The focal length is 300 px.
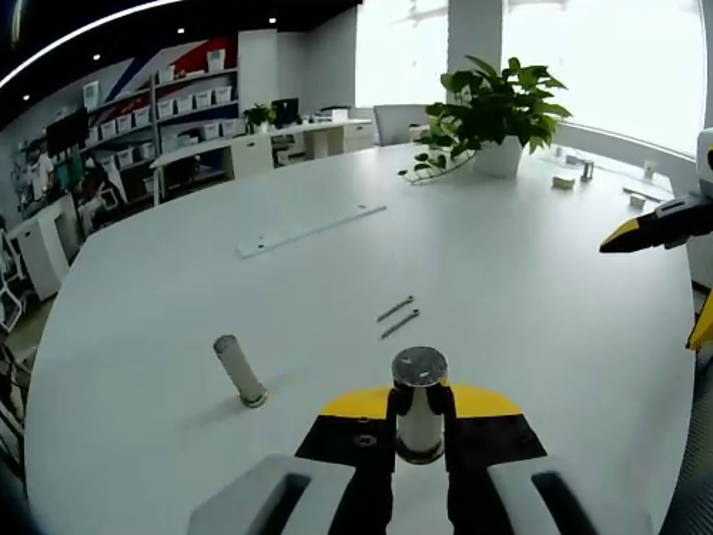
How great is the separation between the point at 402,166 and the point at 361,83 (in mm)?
3544

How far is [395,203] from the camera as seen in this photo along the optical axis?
1.990 ft

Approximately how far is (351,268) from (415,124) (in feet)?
4.98

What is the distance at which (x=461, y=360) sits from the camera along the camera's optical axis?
0.25 meters

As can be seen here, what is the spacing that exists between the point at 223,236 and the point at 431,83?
3072mm

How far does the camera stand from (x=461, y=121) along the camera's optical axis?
0.73 meters

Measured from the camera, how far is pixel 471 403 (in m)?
0.09

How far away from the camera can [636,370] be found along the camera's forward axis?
0.18m

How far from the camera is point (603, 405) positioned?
16.7 centimetres

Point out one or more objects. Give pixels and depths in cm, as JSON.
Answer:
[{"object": "upright metal pin", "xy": [421, 393], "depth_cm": 9.8}]

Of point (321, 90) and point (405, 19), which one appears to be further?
point (321, 90)

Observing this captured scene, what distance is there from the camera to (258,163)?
2681mm

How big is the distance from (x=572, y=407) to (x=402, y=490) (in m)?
0.15

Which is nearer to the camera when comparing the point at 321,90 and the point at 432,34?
the point at 432,34

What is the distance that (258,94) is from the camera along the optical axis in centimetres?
446.5

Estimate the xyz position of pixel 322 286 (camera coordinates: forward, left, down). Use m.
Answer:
(0.369, 0.041, 0.023)

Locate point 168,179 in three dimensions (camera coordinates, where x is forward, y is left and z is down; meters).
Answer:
(3.312, 2.545, -1.098)
